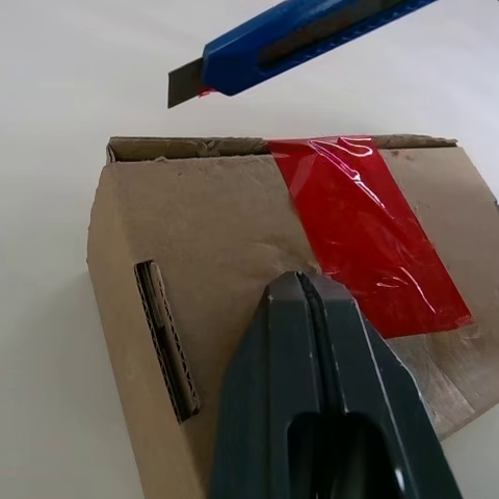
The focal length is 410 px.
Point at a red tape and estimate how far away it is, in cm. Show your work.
Location: (369, 241)
Edge pixels: (310, 140), (419, 333)
Size in pixels = sqrt((419 - 310)**2 + (333 - 140)**2) = 222 px
Real size ~ 6.8 cm
Depth = focal length * real size / size in pixels = 410 * 6.8 / 222 = 12.6 cm
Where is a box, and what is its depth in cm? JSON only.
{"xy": [195, 226], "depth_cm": 10.1}
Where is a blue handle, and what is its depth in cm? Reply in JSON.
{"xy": [233, 68], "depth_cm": 9.0}
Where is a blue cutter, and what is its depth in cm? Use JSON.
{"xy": [295, 31], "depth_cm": 8.6}
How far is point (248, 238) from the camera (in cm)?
10.5
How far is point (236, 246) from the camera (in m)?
0.102
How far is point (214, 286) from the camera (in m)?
0.093
